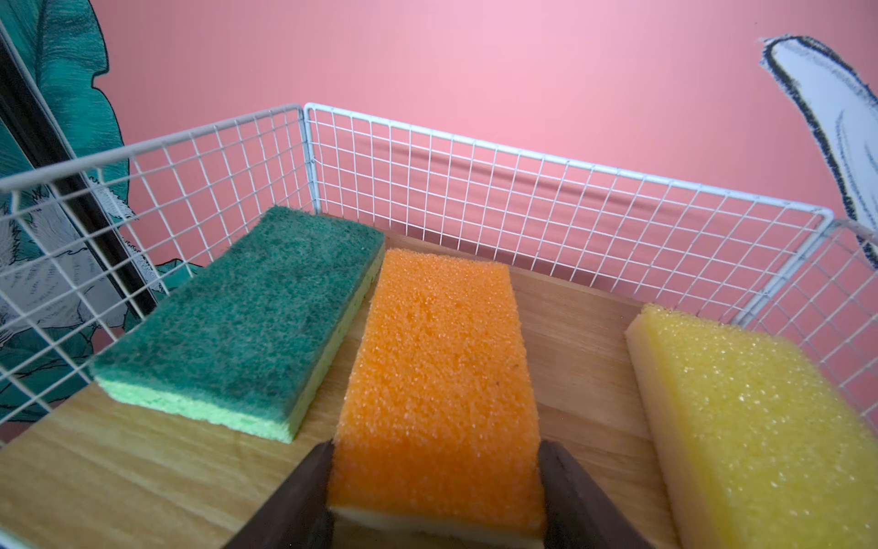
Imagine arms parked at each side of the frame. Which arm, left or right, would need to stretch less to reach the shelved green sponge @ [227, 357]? Left.
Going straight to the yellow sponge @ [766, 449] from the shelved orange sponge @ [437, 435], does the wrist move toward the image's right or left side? Right.
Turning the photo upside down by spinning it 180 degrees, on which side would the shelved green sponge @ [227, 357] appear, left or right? Right.
